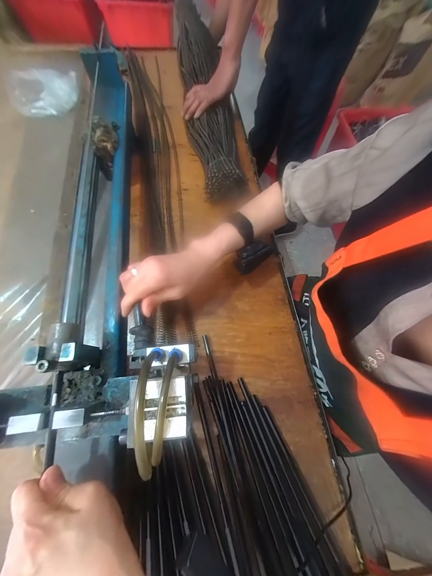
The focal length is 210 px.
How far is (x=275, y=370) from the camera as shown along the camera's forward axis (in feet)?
1.178

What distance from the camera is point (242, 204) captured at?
0.448m

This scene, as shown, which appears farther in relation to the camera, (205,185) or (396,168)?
(205,185)

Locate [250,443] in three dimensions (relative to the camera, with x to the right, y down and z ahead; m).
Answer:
(0.052, 0.238, 0.319)

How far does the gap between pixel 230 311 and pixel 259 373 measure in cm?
11.7

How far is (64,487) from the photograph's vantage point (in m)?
0.186

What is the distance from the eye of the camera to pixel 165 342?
1.191 ft

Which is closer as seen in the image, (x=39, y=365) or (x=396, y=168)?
(x=396, y=168)

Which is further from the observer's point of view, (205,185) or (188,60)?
(188,60)

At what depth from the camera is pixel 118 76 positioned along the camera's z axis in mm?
422

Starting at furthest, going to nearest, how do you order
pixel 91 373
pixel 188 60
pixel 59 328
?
pixel 188 60
pixel 91 373
pixel 59 328

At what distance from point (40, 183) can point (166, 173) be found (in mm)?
285

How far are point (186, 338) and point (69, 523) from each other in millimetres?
237

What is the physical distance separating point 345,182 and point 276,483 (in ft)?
1.349

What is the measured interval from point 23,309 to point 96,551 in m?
0.367

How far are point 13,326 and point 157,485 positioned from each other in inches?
13.67

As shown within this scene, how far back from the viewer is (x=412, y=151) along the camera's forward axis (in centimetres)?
16.2

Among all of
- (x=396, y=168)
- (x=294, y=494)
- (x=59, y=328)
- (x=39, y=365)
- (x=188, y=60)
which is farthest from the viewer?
(x=188, y=60)

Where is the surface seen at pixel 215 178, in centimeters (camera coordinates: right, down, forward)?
(-0.1, -22.4, 41.7)

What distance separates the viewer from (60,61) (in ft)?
1.945

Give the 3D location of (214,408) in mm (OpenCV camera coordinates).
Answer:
(-2, 193, 331)

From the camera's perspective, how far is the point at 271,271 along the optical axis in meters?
0.420

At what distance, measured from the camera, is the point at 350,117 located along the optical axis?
1.027 m
